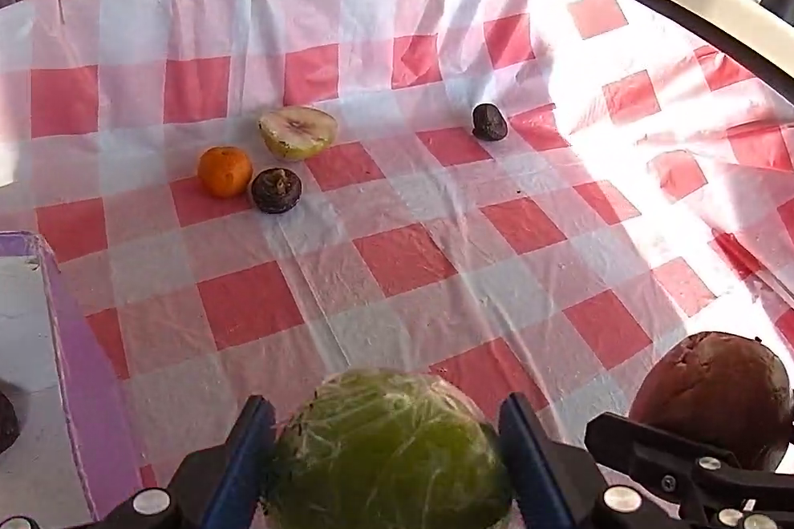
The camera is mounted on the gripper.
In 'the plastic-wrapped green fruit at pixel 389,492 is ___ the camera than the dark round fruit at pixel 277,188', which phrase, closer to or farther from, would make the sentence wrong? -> farther from
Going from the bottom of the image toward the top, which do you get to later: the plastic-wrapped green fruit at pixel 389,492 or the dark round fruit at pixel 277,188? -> the dark round fruit
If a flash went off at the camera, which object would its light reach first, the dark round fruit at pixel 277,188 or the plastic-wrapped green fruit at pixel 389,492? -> the plastic-wrapped green fruit
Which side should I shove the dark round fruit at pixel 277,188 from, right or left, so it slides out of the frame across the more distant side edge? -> left
